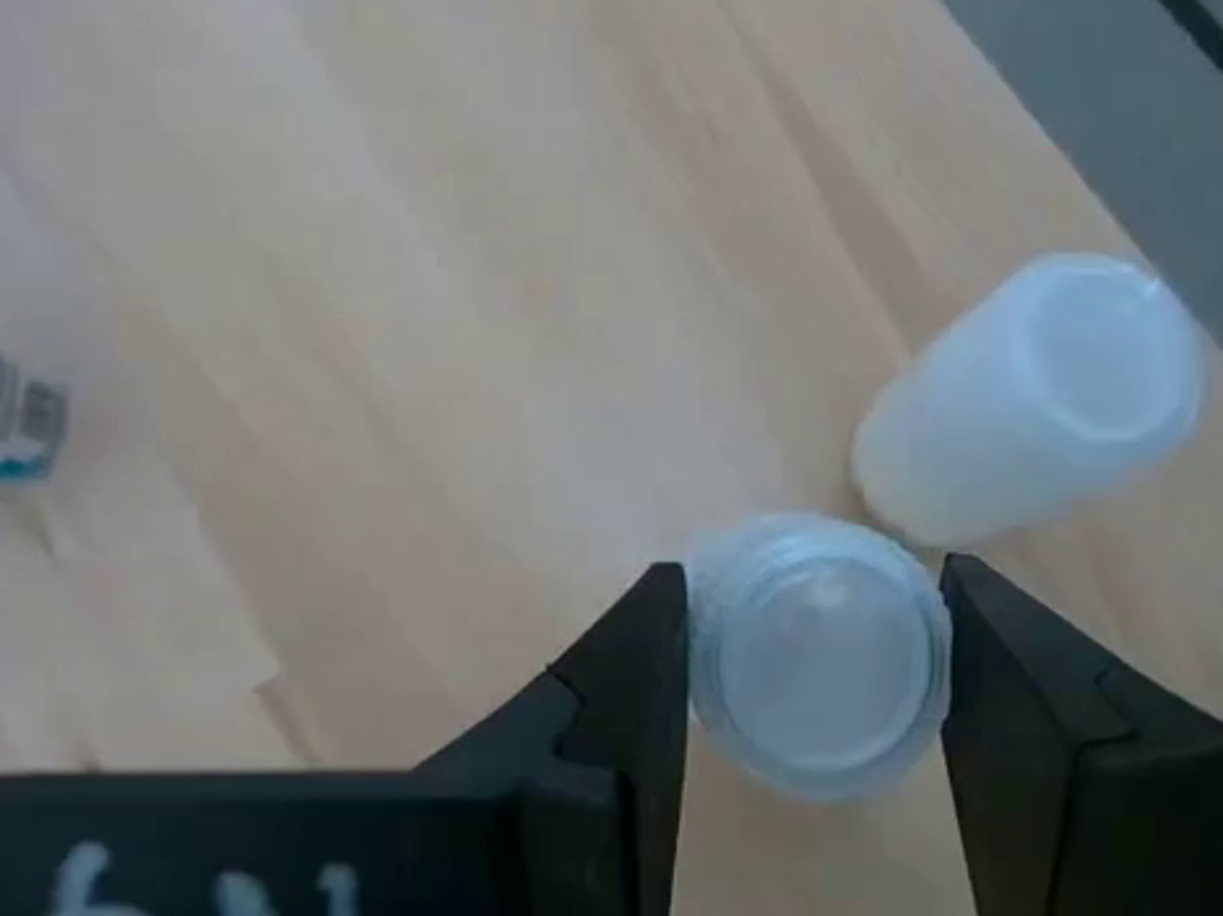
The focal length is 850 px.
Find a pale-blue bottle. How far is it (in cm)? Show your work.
Pixel: (815, 646)
Endpoints: (819, 516), (819, 800)
Size in the image = 800 - 516 = 284 px
Actual size ≈ 3.2 cm
Distance from the camera = focal length × actual size / size in the image = 850 × 3.2 / 284 = 9.6 cm
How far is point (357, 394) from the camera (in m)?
0.156
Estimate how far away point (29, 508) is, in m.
0.280
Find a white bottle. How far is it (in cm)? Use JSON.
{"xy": [1029, 399], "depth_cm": 11.2}
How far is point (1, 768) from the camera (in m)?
0.258
